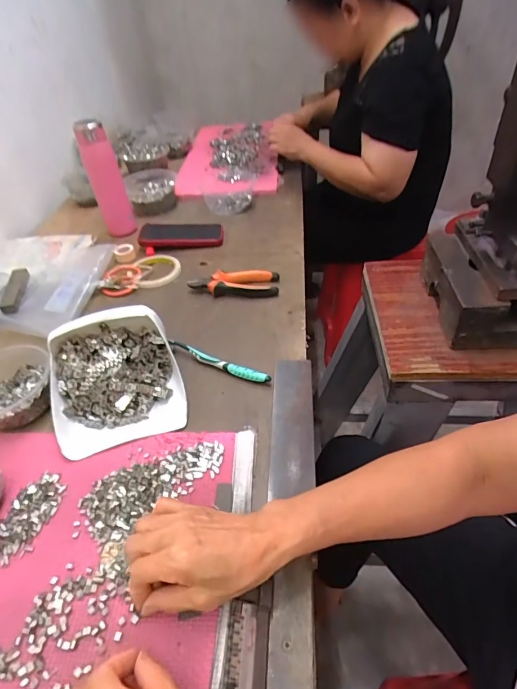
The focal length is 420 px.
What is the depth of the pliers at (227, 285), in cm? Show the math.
Edge pixels: (187, 283), (278, 283)
Real span across the view ≈ 15.4 cm
Apparent span = 278 - 187 = 91 px
Depth = focal length * real span / apparent span = 420 * 15.4 / 91 = 71.1 cm
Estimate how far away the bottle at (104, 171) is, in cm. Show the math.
Edge pixels: (84, 119), (128, 235)
Real span across the view ≈ 25.3 cm
Apparent span = sqrt((128 - 84)^2 + (235 - 119)^2) = 124 px
Depth = focal length * real span / apparent span = 420 * 25.3 / 124 = 85.7 cm
